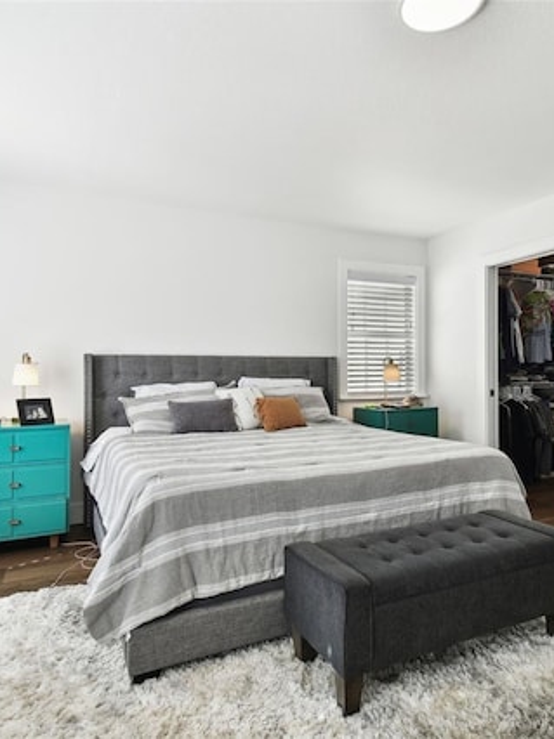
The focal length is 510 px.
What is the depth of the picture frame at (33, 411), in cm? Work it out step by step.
Edges: (17, 411), (53, 411)
True size ≈ 24.6 cm
Apparent size = 53 − 17 = 36 px
Depth = focal length × true size / apparent size = 510 × 24.6 / 36 = 348.5 cm
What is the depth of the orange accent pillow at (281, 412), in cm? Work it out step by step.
Edges: (257, 415), (303, 415)
True size ≈ 34.2 cm
Apparent size = 303 − 257 = 46 px
Depth = focal length × true size / apparent size = 510 × 34.2 / 46 = 379.2 cm
